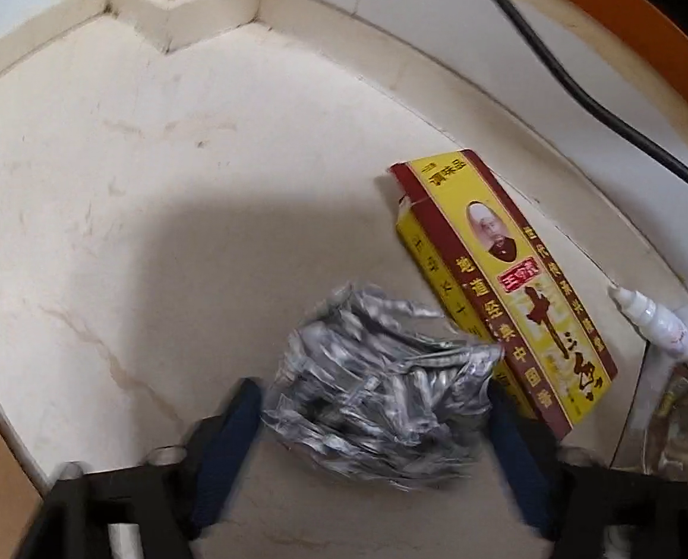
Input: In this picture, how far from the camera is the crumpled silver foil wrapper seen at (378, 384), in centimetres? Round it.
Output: 11cm
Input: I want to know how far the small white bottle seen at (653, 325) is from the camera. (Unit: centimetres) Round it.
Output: 18cm
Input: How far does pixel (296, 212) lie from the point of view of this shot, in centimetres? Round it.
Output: 19cm
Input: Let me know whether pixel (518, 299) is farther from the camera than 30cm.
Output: no
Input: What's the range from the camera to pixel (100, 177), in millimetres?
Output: 178mm
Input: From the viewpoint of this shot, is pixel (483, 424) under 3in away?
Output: no
